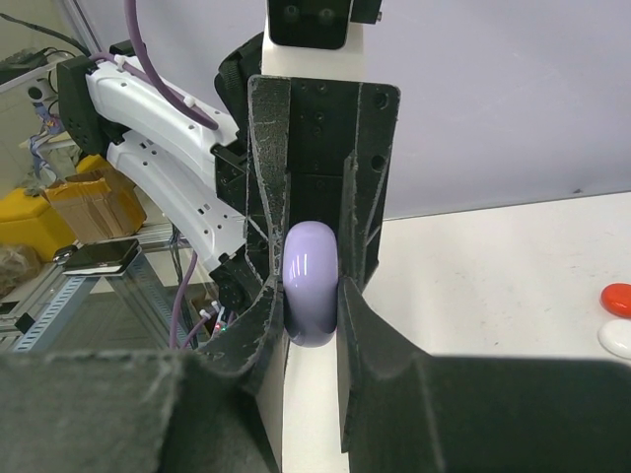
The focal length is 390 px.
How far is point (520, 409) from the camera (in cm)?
3.1
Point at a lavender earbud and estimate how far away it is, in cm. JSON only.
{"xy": [310, 261], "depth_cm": 13.2}
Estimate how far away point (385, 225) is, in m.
0.721
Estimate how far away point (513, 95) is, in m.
0.650
